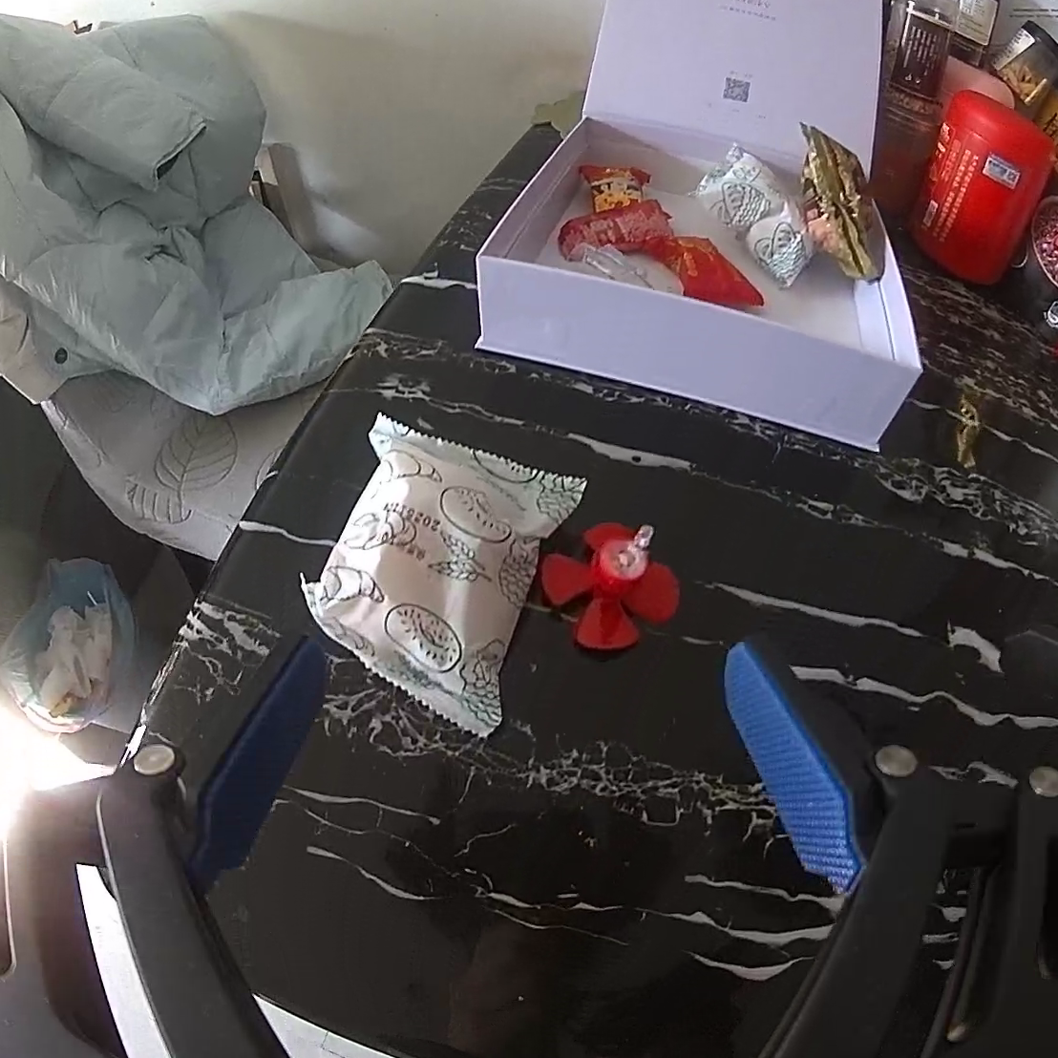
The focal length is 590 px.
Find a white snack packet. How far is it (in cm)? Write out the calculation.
Location: (442, 570)
Edge pixels: (339, 538), (524, 605)
Size in the image = √((524 − 339)² + (605 − 538)²) = 197 px
Actual size ≈ 7.2 cm
Depth = focal length × actual size / size in the image = 590 × 7.2 / 197 = 21.6 cm
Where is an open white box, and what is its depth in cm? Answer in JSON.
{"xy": [690, 341], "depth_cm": 26.5}
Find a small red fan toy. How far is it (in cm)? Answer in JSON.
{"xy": [611, 584], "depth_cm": 20.9}
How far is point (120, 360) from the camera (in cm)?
51.0
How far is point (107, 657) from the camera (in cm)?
67.3
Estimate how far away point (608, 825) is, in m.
0.18
